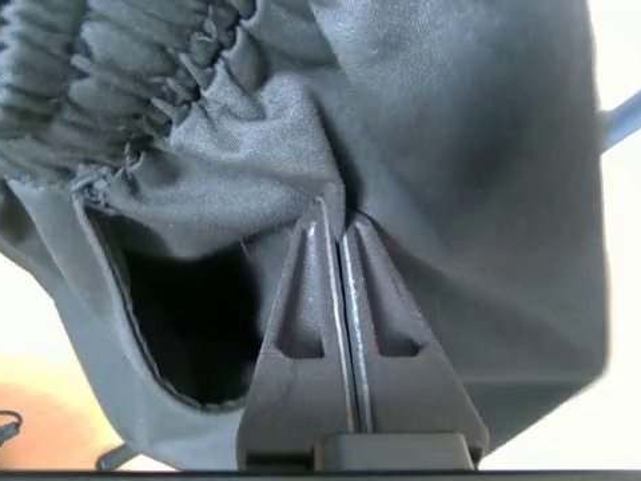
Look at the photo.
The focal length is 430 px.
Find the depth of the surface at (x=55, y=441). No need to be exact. 29 inches
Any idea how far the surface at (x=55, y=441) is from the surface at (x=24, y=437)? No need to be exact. 2 inches
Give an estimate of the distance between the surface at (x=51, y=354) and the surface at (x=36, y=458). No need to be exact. 7 inches
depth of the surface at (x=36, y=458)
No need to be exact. 28 inches
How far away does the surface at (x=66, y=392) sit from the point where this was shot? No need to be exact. 31 inches
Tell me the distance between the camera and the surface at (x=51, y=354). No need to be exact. 31 inches
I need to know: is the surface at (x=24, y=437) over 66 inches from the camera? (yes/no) no
